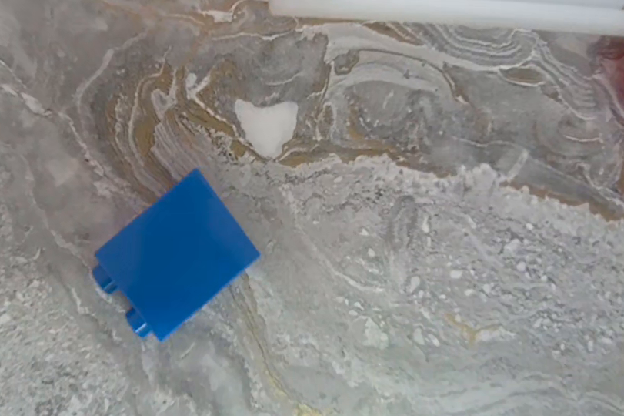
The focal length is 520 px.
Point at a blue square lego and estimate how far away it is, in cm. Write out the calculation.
Position in the image: (175, 257)
Edges: (127, 297), (229, 213)
Size in pixels = sqrt((229 - 127)^2 + (297 - 213)^2) = 132 px
Actual size: about 3.8 cm
Distance from the camera = focal length * actual size / size in pixels = 520 * 3.8 / 132 = 15.0 cm
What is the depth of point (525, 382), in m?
0.183
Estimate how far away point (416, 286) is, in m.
0.179
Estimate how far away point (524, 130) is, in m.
0.184
